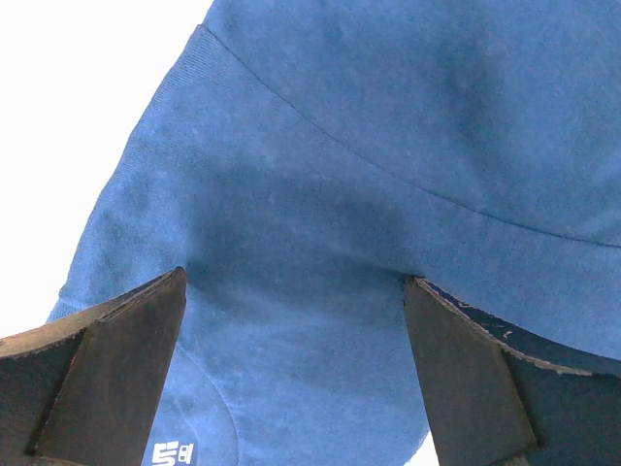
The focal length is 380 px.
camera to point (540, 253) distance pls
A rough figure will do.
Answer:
About 0.14 m
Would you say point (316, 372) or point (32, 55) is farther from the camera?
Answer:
Point (316, 372)
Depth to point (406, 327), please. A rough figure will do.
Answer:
About 0.16 m
